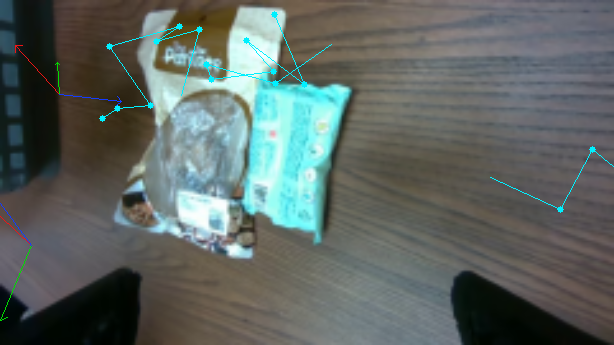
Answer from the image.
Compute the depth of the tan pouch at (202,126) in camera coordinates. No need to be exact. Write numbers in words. twenty-eight centimetres
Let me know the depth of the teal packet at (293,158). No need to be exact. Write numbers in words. twenty-five centimetres
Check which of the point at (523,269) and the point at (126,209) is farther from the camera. the point at (126,209)
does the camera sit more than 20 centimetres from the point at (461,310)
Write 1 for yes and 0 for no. 0
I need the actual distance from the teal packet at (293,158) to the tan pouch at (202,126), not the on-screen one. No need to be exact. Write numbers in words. nine centimetres
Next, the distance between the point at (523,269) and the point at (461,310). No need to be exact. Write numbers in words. sixteen centimetres
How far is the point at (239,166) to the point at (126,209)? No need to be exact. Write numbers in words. thirteen centimetres
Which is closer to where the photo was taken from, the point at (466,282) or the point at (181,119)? the point at (466,282)
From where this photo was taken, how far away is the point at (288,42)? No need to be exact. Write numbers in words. twenty-six centimetres
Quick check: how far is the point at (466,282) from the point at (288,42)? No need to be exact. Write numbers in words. twenty-three centimetres
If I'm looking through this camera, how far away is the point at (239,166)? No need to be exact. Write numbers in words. twenty-eight centimetres
